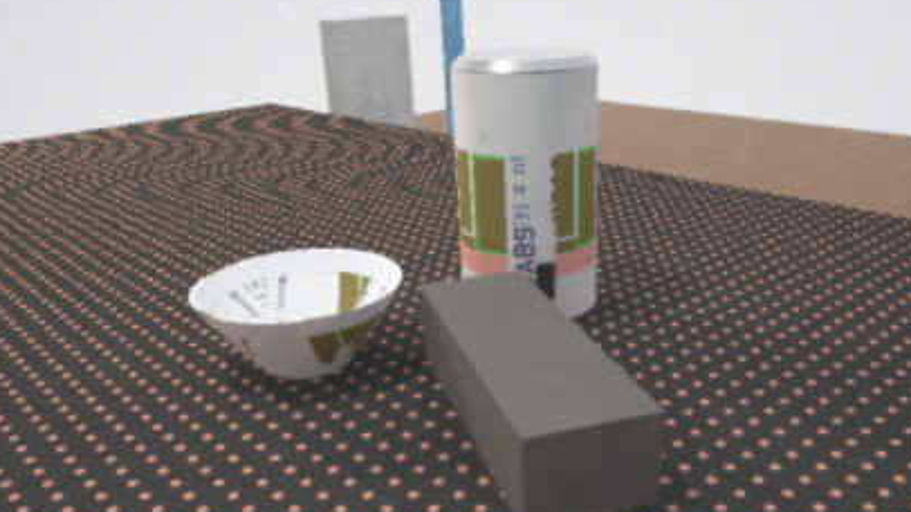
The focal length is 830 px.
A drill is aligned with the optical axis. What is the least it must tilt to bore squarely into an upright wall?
about 19°
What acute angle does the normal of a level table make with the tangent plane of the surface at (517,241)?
about 0°
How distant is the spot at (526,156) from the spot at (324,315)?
about 5 inches
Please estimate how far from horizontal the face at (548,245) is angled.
about 90°
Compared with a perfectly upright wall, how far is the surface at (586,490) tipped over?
about 0°
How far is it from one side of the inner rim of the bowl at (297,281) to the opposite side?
about 3 inches
